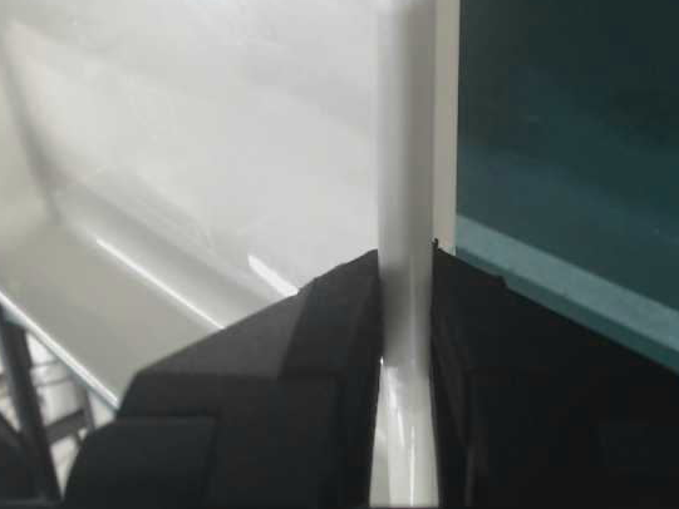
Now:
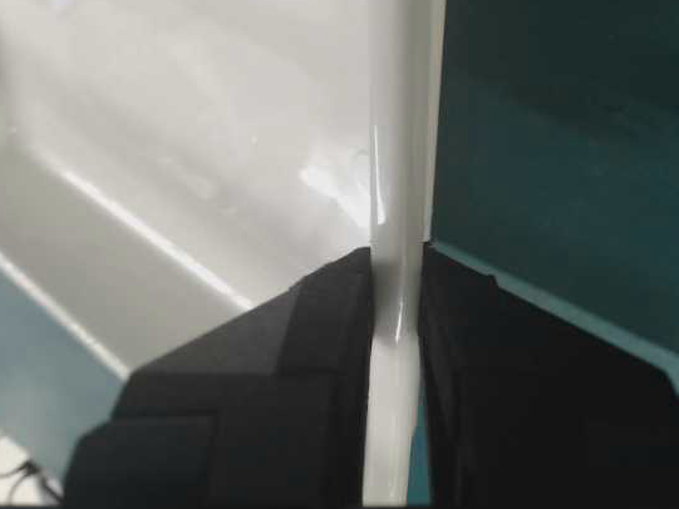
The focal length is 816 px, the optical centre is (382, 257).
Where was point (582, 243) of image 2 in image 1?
out of view
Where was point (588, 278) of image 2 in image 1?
out of view
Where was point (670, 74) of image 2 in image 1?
out of view
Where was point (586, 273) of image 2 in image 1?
out of view
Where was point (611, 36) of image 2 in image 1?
out of view
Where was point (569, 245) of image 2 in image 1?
out of view
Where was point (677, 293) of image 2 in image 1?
out of view
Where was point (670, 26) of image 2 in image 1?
out of view
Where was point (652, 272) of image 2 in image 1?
out of view
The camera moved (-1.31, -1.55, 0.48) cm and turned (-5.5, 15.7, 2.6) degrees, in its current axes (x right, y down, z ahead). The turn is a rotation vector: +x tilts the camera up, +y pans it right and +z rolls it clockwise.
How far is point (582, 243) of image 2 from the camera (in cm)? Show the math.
Match in image 1: out of view, so can't triangulate
Depth by eye ≈ 20.6 cm
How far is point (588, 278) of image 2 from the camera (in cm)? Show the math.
Match in image 1: out of view, so can't triangulate
Depth by eye ≈ 20.9 cm
